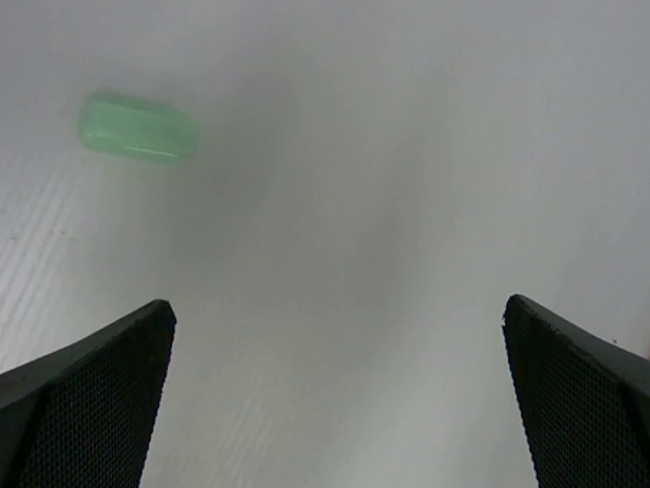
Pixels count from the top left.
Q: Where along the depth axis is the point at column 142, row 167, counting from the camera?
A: Approximately 25.1 centimeters.
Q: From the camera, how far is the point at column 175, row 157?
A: Approximately 24.3 centimeters.
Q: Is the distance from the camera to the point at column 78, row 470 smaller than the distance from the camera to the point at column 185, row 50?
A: Yes.
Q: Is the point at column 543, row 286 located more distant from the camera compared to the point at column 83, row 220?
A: Yes.
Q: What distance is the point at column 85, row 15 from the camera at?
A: Approximately 24.0 centimeters.
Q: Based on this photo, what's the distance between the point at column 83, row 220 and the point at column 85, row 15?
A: Approximately 8.8 centimeters.
